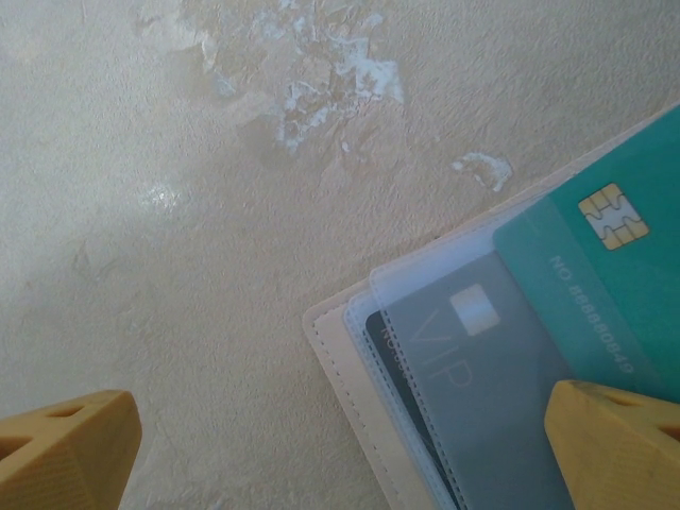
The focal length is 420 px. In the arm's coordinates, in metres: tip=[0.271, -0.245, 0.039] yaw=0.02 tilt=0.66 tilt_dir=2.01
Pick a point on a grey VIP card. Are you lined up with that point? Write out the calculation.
Grey VIP card: pixel (485, 363)
Going straight down, the gripper lands at: (364, 385)
Gap right in the picture ≈ 0.032 m
Gap up in the picture ≈ 0.007 m
Picture right, in the arm's axes = (cos(yaw), sin(yaw)) = (cos(0.02), sin(0.02)) = (1.000, 0.020)
Picture up, in the arm's axes = (-sin(yaw), cos(yaw)) = (-0.020, 1.000)
Move = gap right * picture right + gap up * picture up = 0.032 * (1.000, 0.020) + 0.007 * (-0.020, 1.000) = (0.032, 0.008) m
Goal = tip + move = (0.271, -0.245) + (0.032, 0.008) = (0.303, -0.237) m
Length of the move = sqrt(0.032^2 + 0.008^2) = 0.033 m
Lined up (within 0.02 m)? 0.033 >= 0.02, so no
